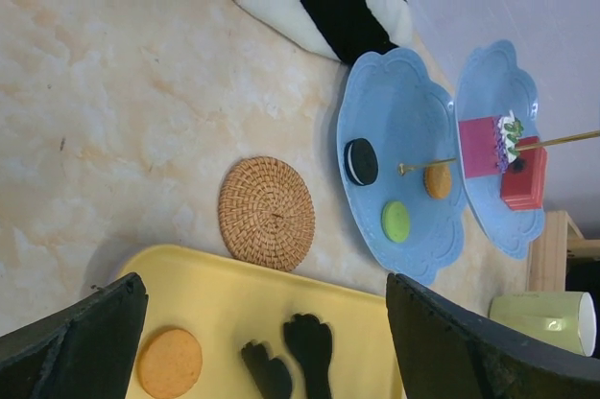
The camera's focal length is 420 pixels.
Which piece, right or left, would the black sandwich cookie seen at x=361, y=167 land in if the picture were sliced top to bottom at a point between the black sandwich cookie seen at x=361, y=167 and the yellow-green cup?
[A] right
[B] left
B

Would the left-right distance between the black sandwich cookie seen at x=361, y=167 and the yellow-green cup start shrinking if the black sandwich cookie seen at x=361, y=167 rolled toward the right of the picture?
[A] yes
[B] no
A

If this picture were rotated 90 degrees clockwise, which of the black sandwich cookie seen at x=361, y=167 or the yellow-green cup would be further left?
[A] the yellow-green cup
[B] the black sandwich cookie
A

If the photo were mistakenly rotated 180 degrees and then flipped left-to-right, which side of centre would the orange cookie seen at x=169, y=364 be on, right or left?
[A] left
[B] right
A

